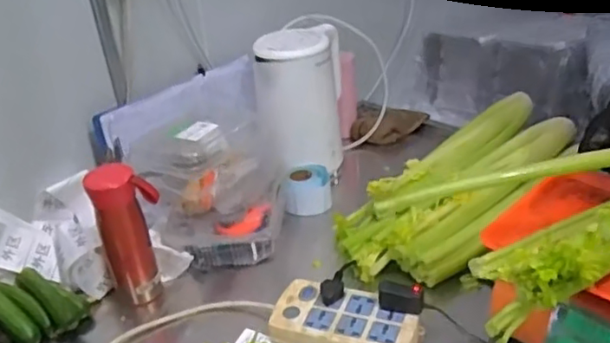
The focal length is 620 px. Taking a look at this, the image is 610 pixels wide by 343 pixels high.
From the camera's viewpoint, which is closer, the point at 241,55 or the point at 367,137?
the point at 241,55

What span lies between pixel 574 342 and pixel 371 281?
268 millimetres

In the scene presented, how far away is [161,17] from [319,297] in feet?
1.573

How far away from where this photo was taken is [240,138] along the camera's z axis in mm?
1010

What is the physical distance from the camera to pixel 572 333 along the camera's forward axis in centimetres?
69.6

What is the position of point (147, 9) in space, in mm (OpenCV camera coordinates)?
(-231, -238, 914)

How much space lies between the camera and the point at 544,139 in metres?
1.041

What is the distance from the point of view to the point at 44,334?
0.819m

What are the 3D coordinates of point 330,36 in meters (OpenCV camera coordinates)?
(0.043, -0.228, 1.053)

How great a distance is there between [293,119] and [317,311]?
35.8 centimetres

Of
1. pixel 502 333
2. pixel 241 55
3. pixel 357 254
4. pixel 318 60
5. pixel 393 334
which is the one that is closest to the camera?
pixel 502 333

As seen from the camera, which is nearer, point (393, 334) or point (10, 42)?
point (393, 334)

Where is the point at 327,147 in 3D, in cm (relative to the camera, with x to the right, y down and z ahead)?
(4.0, -4.1, 107.8)

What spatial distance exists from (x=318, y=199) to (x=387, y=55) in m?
0.489

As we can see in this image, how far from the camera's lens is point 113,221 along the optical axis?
80.3 centimetres

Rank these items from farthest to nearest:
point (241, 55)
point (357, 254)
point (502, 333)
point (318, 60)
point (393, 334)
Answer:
point (241, 55) > point (318, 60) > point (357, 254) > point (393, 334) > point (502, 333)

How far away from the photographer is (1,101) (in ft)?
3.041

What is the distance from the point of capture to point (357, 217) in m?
0.946

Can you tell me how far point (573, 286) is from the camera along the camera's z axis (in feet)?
2.006

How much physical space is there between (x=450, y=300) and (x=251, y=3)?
59.1 centimetres

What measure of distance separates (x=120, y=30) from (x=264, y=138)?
28.3 centimetres

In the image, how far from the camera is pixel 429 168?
971 millimetres

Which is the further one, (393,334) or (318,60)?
(318,60)
